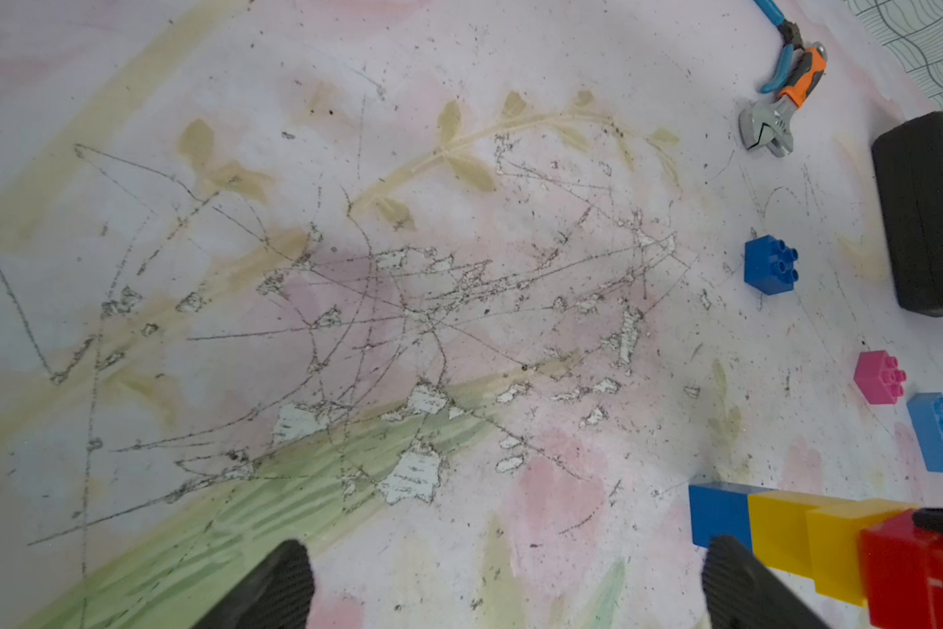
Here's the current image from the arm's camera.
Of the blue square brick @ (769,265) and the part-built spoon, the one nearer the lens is the part-built spoon.
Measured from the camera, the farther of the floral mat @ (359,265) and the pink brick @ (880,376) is the pink brick.
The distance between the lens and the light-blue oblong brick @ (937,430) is 423 mm.
